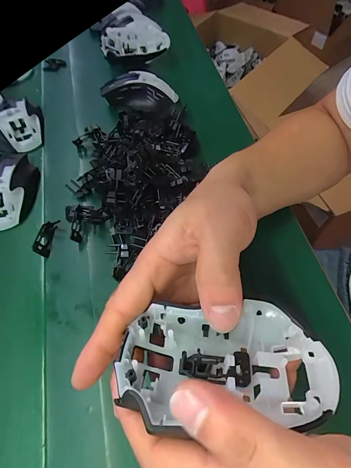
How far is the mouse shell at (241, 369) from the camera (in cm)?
16.3
